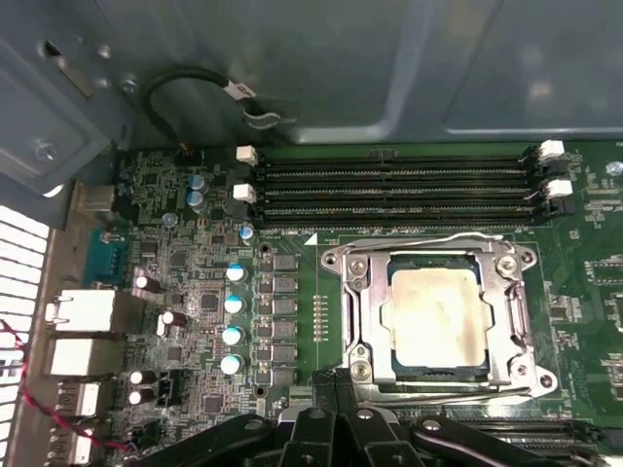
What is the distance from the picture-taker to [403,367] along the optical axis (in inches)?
6.63

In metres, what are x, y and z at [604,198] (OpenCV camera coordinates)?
(0.148, -0.019, 0.191)

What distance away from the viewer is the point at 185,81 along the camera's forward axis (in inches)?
6.26

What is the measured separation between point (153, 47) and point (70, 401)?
147 millimetres

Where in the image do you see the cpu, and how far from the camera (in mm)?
[436, 319], 170 mm

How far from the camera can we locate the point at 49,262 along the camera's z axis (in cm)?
15.6

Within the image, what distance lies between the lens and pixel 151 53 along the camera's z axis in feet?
0.478

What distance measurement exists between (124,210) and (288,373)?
0.360ft

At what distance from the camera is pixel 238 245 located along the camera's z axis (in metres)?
0.192

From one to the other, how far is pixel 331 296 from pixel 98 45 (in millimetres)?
137

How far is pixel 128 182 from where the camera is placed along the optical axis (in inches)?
7.96

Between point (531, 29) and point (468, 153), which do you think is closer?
point (531, 29)

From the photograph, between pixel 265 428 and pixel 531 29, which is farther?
pixel 531 29

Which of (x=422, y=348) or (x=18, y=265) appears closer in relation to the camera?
(x=18, y=265)

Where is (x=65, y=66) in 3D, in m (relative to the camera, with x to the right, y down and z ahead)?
(-0.081, -0.057, 0.127)

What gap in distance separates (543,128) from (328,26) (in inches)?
5.03

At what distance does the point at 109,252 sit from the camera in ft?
0.614

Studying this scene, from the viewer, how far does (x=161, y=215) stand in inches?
7.81
